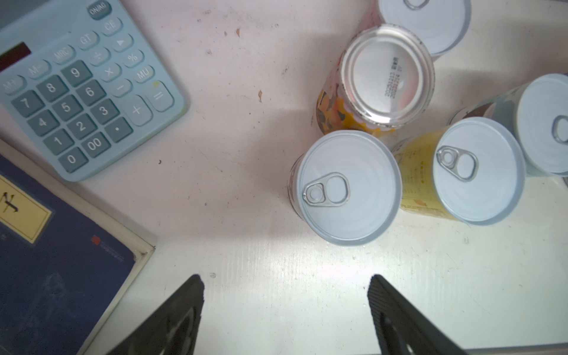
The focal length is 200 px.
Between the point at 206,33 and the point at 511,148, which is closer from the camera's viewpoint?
the point at 511,148

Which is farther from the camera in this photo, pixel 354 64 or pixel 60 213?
pixel 60 213

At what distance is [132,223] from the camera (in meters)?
0.18

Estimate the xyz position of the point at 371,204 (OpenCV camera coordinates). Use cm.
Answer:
(5.6, 1.9, 12.9)

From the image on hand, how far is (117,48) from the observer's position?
16.5 centimetres

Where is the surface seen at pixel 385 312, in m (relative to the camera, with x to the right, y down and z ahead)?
(0.039, 0.051, 0.079)

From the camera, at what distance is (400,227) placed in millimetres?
202

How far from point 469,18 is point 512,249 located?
22.1cm

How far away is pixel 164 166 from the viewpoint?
0.608ft

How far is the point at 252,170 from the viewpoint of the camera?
192mm

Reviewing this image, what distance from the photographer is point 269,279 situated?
0.619 feet

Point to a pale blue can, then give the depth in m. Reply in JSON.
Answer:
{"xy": [347, 187], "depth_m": 0.129}

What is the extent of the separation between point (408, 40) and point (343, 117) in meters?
0.06

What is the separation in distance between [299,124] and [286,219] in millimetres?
89

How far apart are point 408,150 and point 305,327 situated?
7.10 inches

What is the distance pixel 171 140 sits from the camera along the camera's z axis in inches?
7.36

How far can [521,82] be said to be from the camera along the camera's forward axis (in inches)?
8.75

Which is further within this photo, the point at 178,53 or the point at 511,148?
the point at 178,53
